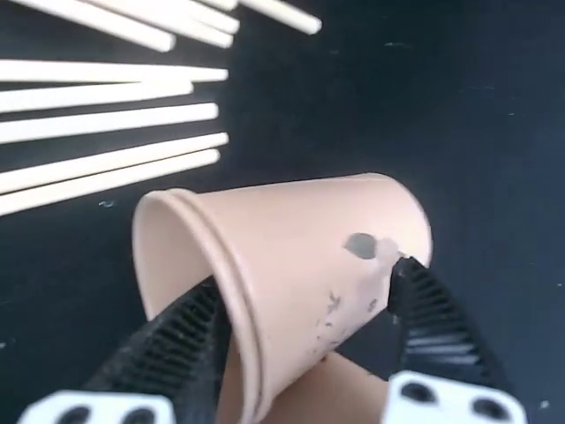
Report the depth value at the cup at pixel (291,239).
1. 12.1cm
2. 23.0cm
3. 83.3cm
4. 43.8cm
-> 1.
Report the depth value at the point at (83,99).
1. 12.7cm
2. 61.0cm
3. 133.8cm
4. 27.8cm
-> 1.
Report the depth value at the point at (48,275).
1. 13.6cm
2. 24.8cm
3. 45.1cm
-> 1.
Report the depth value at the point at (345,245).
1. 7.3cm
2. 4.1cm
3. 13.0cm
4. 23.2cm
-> 3.
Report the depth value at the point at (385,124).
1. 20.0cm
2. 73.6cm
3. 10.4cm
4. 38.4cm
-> 1.
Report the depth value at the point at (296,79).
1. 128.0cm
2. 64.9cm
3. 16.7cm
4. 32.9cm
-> 3.
